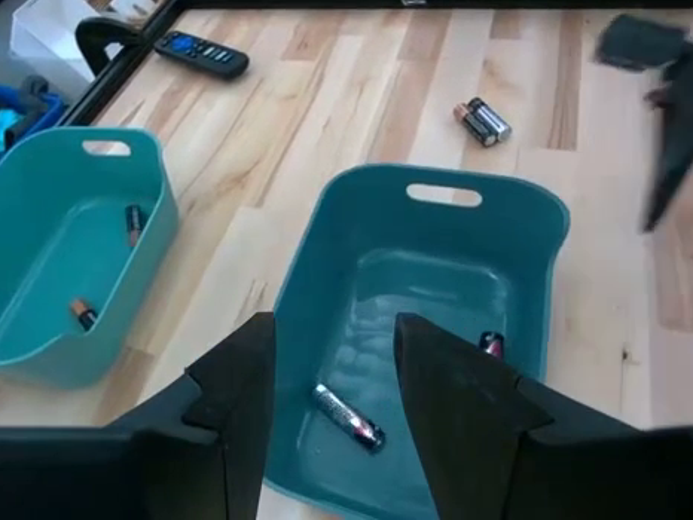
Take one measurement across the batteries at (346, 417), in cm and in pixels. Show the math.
Physical span ~ 5.3 cm
Edge pixels: (312, 390), (381, 445)
Apparent span = sqrt((381 - 312)**2 + (445 - 390)**2) = 88 px
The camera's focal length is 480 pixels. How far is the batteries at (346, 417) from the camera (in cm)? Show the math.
Depth = focal length * physical span / apparent span = 480 * 5.3 / 88 = 28.9 cm
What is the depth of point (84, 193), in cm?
45.3
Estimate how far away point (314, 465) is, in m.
0.29
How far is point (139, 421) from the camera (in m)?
0.06
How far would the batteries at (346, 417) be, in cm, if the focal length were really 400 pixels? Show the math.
Depth = focal length * physical span / apparent span = 400 * 5.3 / 88 = 24.1 cm
